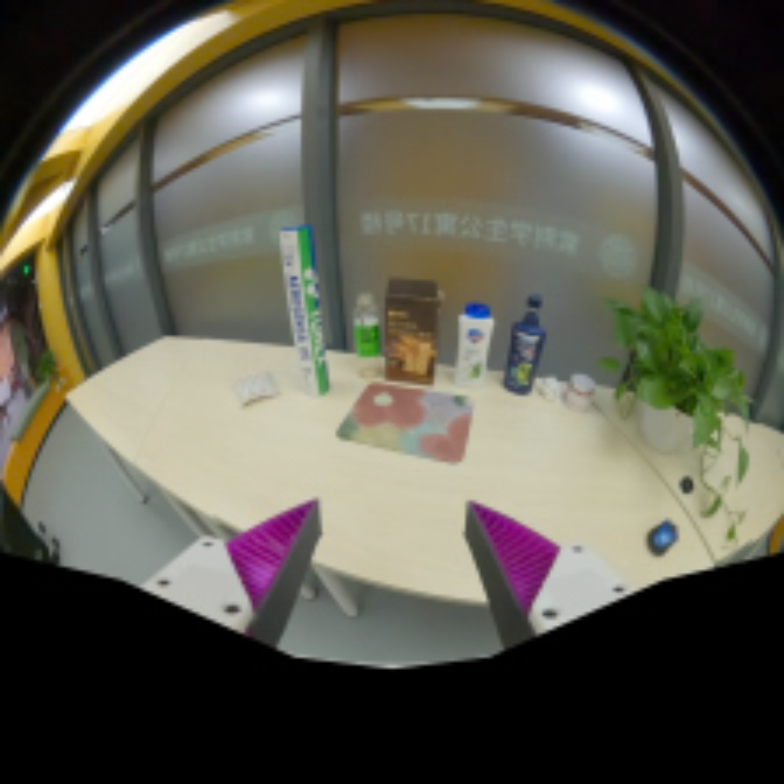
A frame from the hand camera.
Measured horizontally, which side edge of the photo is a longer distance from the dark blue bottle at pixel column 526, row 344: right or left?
left
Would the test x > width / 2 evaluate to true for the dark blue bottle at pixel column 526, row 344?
yes
